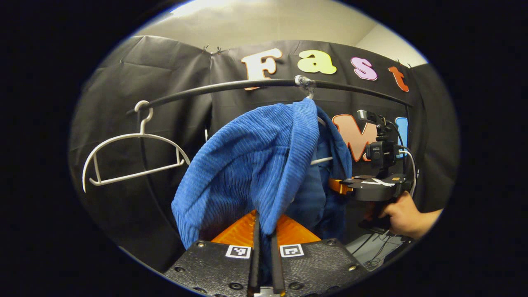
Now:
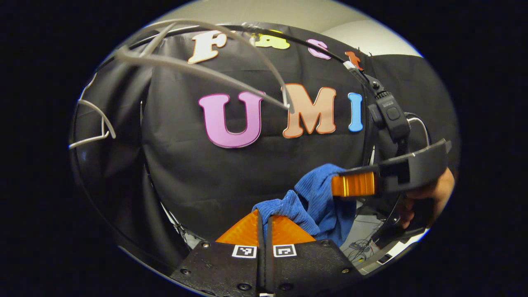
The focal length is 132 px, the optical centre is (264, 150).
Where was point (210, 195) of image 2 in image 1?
hidden
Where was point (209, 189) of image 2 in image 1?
hidden
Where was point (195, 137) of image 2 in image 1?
hidden
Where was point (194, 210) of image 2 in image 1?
hidden
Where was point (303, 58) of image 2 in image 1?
[351, 82]
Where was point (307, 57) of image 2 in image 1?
[355, 81]
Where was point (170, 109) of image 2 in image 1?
hidden
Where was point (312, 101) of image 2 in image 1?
[361, 130]
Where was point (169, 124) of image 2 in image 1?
hidden
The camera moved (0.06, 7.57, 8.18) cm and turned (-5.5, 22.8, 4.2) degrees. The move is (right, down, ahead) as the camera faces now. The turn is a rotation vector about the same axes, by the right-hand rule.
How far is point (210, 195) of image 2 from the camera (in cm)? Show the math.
In image 1: hidden, so can't triangulate
Depth ≈ 59.2 cm
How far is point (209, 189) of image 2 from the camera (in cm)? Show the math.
In image 1: hidden, so can't triangulate
Depth ≈ 58.9 cm
